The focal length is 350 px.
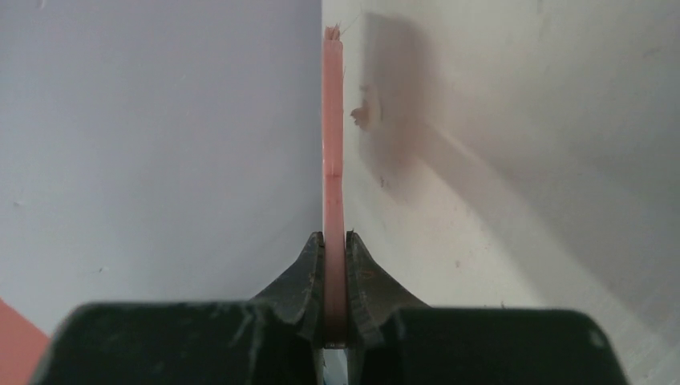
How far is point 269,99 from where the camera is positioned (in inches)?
17.25

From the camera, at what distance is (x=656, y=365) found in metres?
0.10

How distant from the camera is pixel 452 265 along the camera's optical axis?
0.629 ft

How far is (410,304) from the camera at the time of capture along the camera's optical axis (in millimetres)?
75

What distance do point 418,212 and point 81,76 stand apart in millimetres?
383

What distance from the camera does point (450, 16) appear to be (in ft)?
0.53

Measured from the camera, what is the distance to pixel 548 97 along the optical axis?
115 millimetres

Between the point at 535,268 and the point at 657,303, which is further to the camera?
the point at 535,268

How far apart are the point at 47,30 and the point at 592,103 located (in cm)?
45.7

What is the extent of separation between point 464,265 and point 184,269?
0.46m

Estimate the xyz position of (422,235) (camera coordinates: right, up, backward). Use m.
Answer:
(0.055, -0.027, -0.219)

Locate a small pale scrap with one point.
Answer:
[366,111]

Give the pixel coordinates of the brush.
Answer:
(333,144)

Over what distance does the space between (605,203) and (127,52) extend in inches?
17.20

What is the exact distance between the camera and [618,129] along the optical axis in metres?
0.10

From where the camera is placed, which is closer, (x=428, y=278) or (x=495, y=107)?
(x=495, y=107)

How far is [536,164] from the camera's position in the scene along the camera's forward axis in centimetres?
12.5

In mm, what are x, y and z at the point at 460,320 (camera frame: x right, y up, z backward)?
(12, -12, -32)

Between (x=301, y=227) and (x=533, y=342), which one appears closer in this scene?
(x=533, y=342)
